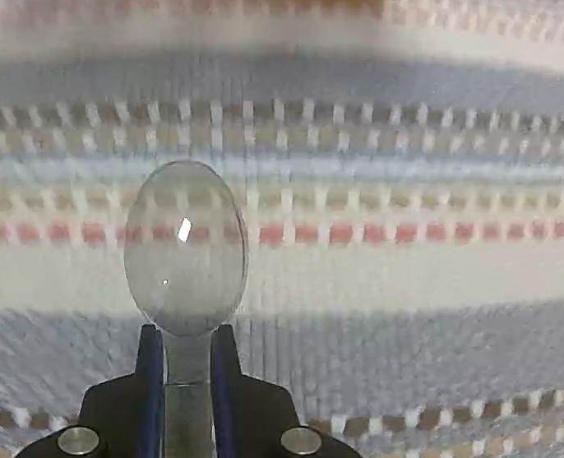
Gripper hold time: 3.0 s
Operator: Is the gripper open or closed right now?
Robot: It's mostly closed, with the jaws on either side of the handle of a clear, spoon-shaped object.
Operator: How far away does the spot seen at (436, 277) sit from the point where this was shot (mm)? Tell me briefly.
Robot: Roughly 188 millimeters.
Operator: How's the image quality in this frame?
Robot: A bit soft and grainy
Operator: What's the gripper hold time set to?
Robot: The gripper hold time is 3.0 s.
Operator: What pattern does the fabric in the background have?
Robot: Multicolored stripes with dashed rows
